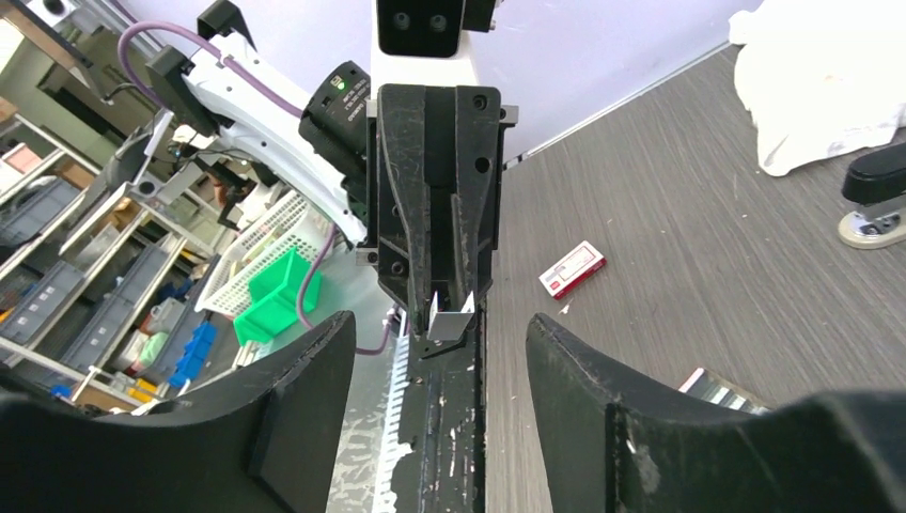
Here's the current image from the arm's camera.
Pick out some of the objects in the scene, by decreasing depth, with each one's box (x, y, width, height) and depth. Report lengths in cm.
1. gray storage bin: [113, 245, 55, 60], 389.8 cm
2. gray storage bin: [82, 239, 62, 65], 375.3 cm
3. gray storage bin: [60, 296, 74, 77], 334.1 cm
4. gray storage bin: [137, 256, 83, 129], 332.7 cm
5. blue plastic bin: [168, 323, 50, 65], 331.8 cm
6. gray storage bin: [0, 178, 79, 68], 331.2 cm
7. gray storage bin: [13, 301, 84, 88], 323.6 cm
8. gray storage bin: [0, 262, 84, 83], 312.6 cm
9. white plastic basket: [196, 191, 134, 126], 88.2 cm
10. green plastic bin: [234, 248, 88, 97], 82.4 cm
11. red and white box: [538, 240, 69, 60], 50.0 cm
12. white cloth: [730, 0, 176, 176], 43.1 cm
13. black stapler: [839, 143, 67, 106], 30.6 cm

